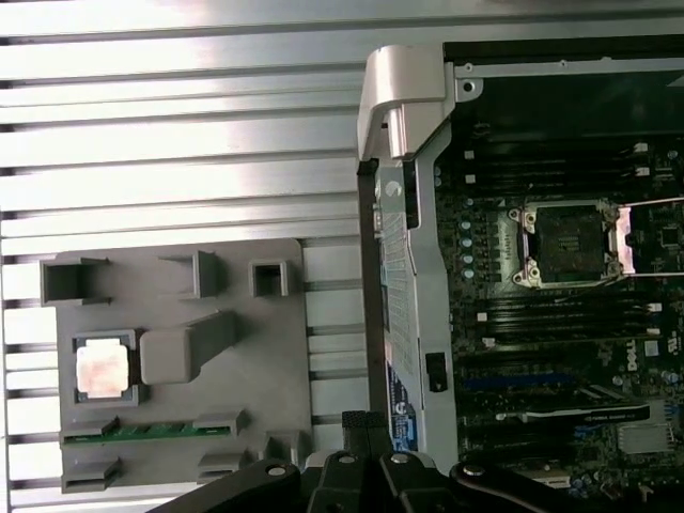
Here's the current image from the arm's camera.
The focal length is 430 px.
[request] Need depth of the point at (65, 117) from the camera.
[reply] It's 0.382 metres away.
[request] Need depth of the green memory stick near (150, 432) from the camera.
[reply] It's 0.351 metres away.
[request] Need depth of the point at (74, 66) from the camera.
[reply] It's 0.384 metres away.
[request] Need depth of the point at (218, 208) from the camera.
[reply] It's 0.382 metres away.
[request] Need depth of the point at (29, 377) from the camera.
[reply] It's 0.374 metres away.
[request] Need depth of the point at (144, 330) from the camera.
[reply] It's 0.370 metres away.
